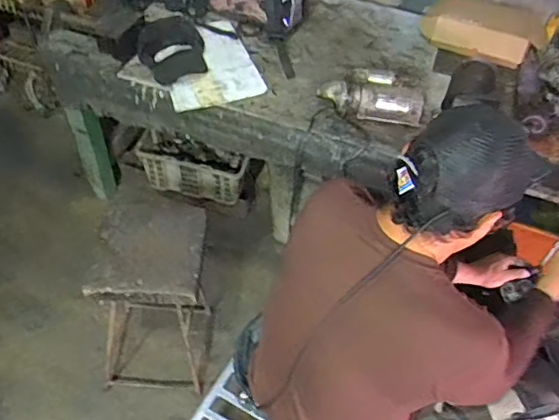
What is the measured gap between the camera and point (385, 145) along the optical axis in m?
1.441

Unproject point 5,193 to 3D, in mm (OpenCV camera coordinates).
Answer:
(-982, -59, 1968)

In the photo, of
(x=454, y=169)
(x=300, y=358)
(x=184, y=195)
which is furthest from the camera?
(x=184, y=195)

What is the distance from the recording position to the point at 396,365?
2.868ft

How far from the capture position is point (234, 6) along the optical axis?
5.717 feet

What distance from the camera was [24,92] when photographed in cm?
236.2

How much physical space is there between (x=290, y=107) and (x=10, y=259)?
41.25 inches

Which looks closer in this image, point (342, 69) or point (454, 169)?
point (454, 169)

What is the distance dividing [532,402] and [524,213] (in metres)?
1.046

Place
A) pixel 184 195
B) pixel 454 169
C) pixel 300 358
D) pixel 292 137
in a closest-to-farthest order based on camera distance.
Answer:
pixel 454 169 → pixel 300 358 → pixel 292 137 → pixel 184 195

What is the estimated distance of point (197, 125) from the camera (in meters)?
1.546

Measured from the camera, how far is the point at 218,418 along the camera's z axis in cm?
128.8

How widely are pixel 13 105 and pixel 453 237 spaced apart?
213.1 centimetres

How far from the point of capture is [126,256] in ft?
4.056

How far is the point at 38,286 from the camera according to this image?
1729 millimetres

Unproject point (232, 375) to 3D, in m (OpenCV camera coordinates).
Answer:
(-0.112, 0.397, 1.319)

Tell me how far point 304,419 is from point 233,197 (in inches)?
39.11

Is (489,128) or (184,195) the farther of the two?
(184,195)

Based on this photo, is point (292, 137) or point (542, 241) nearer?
point (292, 137)

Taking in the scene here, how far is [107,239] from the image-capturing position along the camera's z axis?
125.4 centimetres

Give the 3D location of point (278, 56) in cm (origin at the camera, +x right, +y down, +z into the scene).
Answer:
(-0.4, -47.2, 168.9)

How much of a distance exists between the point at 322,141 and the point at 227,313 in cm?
67.2

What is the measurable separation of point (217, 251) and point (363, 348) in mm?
1084
